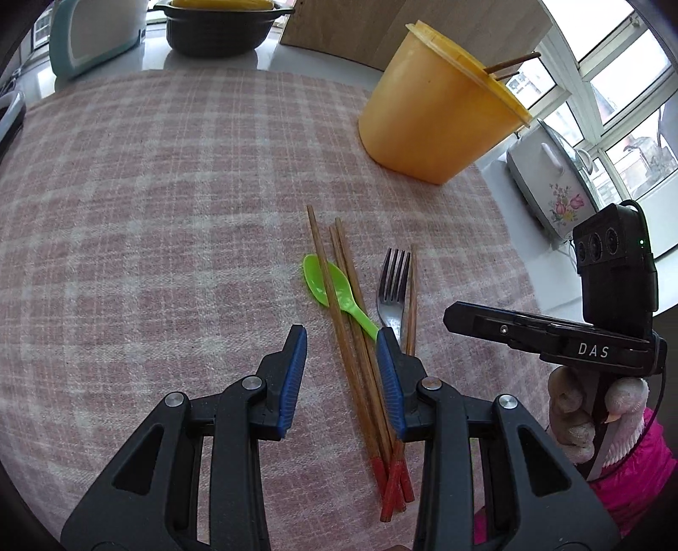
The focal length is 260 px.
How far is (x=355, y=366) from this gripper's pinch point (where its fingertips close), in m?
0.040

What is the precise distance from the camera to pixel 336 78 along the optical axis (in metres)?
0.304

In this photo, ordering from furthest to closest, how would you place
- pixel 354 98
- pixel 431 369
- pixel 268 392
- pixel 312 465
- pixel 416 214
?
pixel 354 98, pixel 416 214, pixel 431 369, pixel 312 465, pixel 268 392

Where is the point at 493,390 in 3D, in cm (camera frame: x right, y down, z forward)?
(14.9, 11.8, 20.0)

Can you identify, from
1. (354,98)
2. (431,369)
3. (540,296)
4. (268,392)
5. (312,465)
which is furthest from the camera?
(540,296)

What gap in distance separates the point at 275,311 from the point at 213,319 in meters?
0.037

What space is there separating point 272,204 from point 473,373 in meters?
0.218

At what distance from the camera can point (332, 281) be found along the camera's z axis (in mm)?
171

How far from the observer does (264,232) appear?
0.167m

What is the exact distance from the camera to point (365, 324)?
165mm

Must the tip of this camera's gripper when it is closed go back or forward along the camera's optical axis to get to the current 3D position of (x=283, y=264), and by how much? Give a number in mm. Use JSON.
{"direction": "forward", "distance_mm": 34}

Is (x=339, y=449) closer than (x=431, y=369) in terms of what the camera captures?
Yes

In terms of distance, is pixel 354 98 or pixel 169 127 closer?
pixel 169 127

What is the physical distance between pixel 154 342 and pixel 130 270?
4.6 centimetres

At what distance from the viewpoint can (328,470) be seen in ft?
0.404

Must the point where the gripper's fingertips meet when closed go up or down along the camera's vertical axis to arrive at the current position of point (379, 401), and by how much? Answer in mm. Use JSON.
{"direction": "down", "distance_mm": 51}

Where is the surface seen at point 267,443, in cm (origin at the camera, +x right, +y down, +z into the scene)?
(-4.0, 9.8, 11.8)

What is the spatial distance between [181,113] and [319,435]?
274mm

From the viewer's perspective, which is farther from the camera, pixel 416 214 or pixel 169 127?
pixel 416 214

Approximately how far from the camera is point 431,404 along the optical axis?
69mm

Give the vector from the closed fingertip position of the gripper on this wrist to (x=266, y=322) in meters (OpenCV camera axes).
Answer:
(-0.042, -0.003, 0.016)

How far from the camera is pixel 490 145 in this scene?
20.6 centimetres

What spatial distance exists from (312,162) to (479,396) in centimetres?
25.6

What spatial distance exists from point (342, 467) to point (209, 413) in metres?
0.108

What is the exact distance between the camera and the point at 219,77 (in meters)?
0.208

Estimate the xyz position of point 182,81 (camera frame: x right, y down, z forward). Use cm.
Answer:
(-16.7, -19.9, 18.6)

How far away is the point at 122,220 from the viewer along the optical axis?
0.124m
